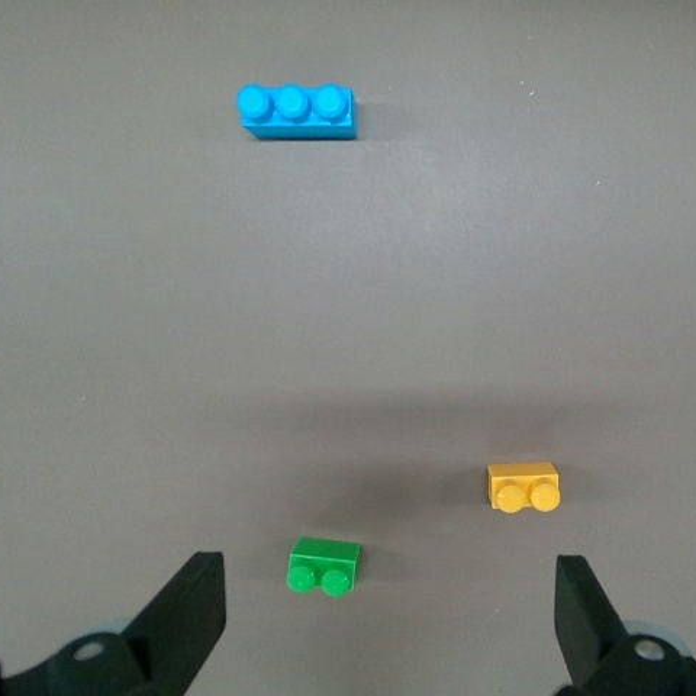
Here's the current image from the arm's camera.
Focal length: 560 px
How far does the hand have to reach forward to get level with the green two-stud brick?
13.8 inches

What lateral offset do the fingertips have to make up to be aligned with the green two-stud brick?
Left: 3.5 inches

